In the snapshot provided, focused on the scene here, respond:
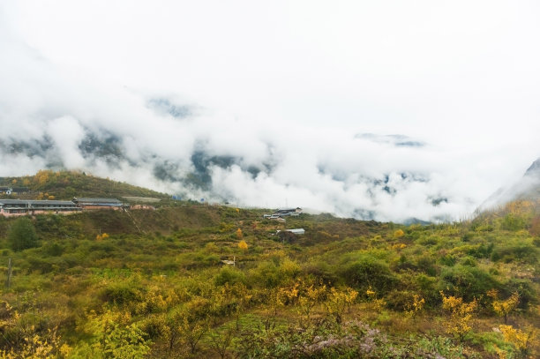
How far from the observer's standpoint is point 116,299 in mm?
18516

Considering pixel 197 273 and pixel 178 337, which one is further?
pixel 197 273

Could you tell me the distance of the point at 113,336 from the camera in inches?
362

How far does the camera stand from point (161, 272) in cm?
3444

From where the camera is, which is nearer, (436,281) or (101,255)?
(436,281)

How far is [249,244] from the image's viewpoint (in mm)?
65062

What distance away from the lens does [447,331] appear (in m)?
12.2

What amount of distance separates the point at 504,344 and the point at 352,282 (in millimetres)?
9292

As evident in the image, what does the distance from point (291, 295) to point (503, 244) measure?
25512mm

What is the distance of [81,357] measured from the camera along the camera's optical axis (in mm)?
7707

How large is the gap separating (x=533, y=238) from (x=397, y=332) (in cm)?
2697

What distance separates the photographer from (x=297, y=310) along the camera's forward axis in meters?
15.4

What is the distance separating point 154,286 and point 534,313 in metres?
23.1

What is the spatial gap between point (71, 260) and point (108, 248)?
1104 cm

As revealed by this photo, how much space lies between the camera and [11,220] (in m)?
65.2

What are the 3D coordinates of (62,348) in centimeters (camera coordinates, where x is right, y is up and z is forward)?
(-581, -474, 807)

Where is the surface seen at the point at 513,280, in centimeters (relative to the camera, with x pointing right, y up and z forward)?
(1494, -616, 1767)

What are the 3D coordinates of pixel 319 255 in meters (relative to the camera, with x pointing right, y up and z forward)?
(7.18, -10.93, 41.56)

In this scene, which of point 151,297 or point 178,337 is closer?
point 178,337

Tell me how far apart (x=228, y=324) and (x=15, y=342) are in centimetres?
859

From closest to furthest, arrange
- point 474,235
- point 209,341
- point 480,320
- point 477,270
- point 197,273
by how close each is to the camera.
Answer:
point 209,341
point 480,320
point 477,270
point 197,273
point 474,235

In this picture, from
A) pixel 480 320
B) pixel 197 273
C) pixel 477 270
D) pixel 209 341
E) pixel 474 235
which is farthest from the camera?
pixel 474 235

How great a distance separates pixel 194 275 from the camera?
1036 inches
